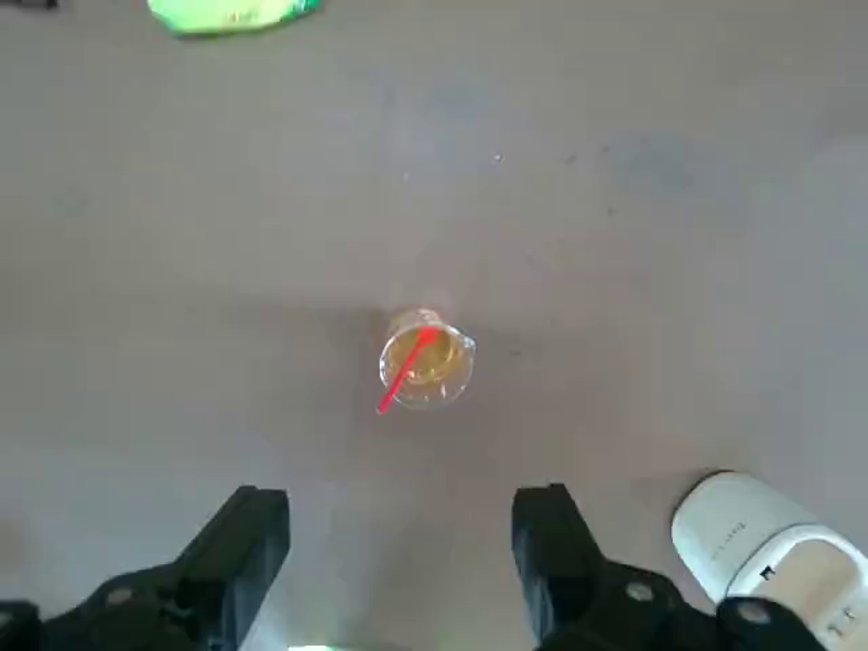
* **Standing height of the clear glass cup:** 5.9 cm
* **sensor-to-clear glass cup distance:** 51.2 cm
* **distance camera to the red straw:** 51.0 cm
